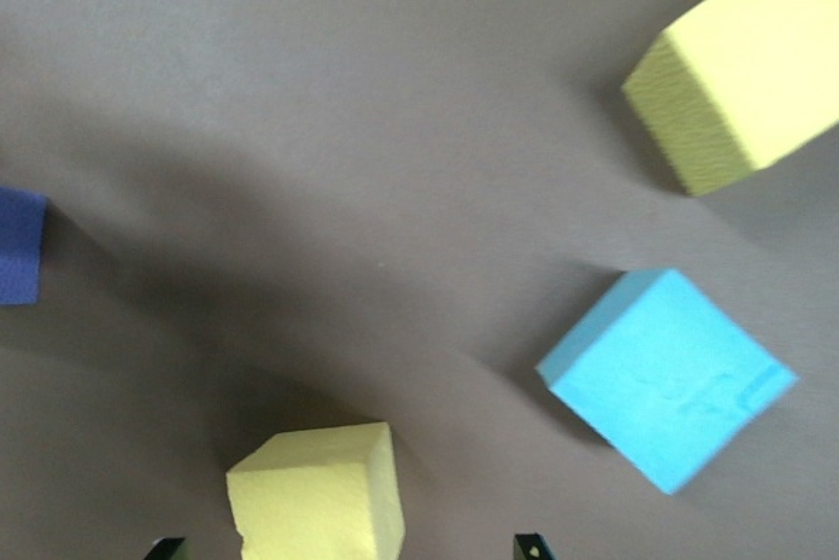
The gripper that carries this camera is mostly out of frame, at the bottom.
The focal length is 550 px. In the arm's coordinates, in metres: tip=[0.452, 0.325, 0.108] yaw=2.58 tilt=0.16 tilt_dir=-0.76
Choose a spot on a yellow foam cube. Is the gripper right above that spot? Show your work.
Yellow foam cube: at (315, 496)
Going straight down, the gripper lands at: (387, 474)
Offset right in the image ≈ -0.024 m
Offset up in the image ≈ -0.003 m
Image right, in the arm's axes = (cos(yaw), sin(yaw)) = (cos(2.58), sin(2.58)) = (-0.846, 0.533)
Image up, in the arm's axes = (-sin(yaw), cos(yaw)) = (-0.533, -0.846)
Move = offset right × image right + offset up × image up = -0.024 × (-0.846, 0.533) + (-0.003) × (-0.533, -0.846) = (0.022, -0.010) m
New position = tip + move = (0.452, 0.325) + (0.022, -0.010) = (0.474, 0.315) m
Distance to move = √(0.022² + (-0.010)²) = 0.024 m
Lined up (within 0.02 m)? 0.024 ≥ 0.02, so no
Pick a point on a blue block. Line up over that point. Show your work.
Blue block: at (656, 368)
Going straight down, the gripper lands at: (387, 474)
Offset right in the image ≈ 0.102 m
Offset up in the image ≈ 0.045 m
Image right, in the arm's axes = (cos(yaw), sin(yaw)) = (cos(2.58), sin(2.58)) = (-0.846, 0.533)
Image up, in the arm's axes = (-sin(yaw), cos(yaw)) = (-0.533, -0.846)
Move = offset right × image right + offset up × image up = 0.102 × (-0.846, 0.533) + 0.045 × (-0.533, -0.846) = (-0.110, 0.016) m
New position = tip + move = (0.452, 0.325) + (-0.110, 0.016) = (0.342, 0.341) m
Distance to move = √((-0.110)² + 0.016²) = 0.111 m
Lined up before the move (within 0.02 m)? 0.111 ≥ 0.02, so no
